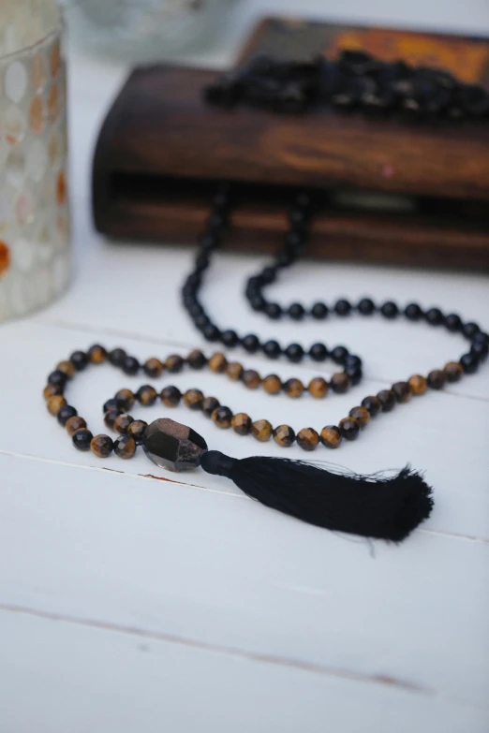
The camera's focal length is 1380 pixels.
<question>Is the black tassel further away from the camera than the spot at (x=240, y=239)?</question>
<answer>No.</answer>
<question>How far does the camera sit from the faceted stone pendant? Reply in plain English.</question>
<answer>I'd estimate 482 mm.</answer>
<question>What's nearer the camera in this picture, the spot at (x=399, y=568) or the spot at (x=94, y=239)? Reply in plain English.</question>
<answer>That's the spot at (x=399, y=568).</answer>
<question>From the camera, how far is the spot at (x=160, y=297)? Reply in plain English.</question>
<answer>About 593 mm.</answer>
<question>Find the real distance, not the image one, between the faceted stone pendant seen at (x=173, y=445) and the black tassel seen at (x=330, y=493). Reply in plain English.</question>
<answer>Just about 57 mm.</answer>
